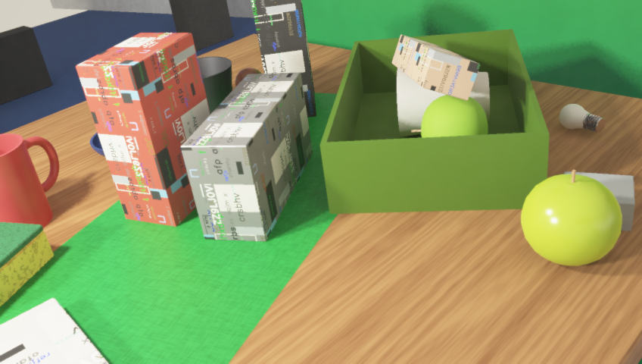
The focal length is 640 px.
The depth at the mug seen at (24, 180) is 64.1 centimetres.
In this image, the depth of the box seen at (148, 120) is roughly 58.2 centimetres.
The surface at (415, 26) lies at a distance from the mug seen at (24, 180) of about 71.7 centimetres.
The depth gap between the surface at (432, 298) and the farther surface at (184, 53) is 12.5 centimetres.
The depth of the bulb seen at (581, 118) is 68.6 centimetres.
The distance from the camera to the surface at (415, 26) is 111.6 centimetres.
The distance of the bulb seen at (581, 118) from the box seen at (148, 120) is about 45.0 centimetres.
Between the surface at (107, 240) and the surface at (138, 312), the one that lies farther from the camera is the surface at (107, 240).
